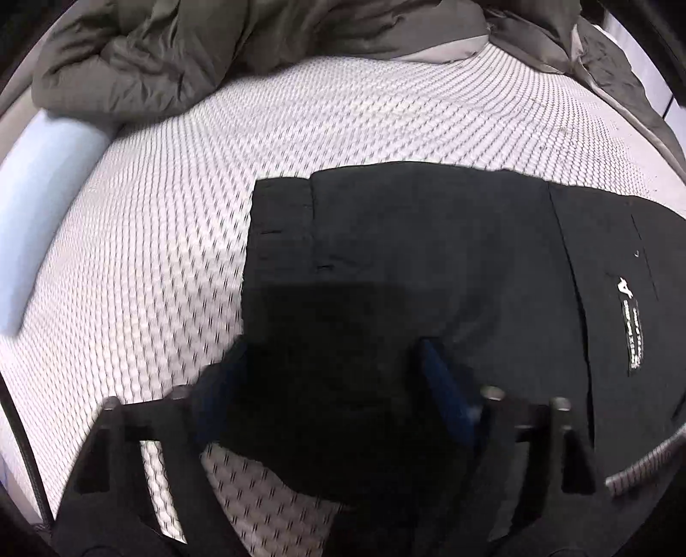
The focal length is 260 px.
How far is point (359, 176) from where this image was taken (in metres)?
0.158

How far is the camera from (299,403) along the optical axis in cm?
11.2

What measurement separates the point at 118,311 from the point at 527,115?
0.447 metres

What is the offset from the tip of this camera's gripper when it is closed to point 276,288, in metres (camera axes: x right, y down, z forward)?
(-0.030, -0.028, 0.003)

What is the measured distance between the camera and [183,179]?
190 millimetres

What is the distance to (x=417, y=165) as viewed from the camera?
0.164m

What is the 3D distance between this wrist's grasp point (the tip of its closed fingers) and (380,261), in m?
0.048

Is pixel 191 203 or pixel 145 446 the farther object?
pixel 191 203

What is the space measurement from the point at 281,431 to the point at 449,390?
78mm

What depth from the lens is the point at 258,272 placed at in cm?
13.8

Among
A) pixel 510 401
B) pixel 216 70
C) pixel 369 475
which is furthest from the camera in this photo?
pixel 216 70

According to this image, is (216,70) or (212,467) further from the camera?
(216,70)

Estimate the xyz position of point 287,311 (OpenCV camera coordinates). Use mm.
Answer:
(-24, 18, 129)

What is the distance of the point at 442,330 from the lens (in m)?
0.122

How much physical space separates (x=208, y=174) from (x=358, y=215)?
0.133 m

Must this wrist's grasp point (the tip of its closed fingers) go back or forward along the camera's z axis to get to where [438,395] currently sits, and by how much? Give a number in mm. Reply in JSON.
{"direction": "back", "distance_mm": 42}

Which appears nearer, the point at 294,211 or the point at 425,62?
the point at 294,211

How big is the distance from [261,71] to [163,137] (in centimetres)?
15.3

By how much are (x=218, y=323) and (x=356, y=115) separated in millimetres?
202

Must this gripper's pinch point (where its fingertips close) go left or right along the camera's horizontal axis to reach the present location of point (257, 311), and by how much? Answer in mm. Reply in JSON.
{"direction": "left", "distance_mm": 40}

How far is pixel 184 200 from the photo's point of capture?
17.8 centimetres

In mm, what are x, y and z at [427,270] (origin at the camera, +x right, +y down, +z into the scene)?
(48, -3, 133)

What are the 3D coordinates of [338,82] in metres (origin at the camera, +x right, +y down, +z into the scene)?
(0.003, -0.217, 0.239)

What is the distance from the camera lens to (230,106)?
238mm

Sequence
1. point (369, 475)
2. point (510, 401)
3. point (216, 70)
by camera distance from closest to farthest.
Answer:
point (510, 401) < point (369, 475) < point (216, 70)

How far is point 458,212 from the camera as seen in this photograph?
0.146 metres

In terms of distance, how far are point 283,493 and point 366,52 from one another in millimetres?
449
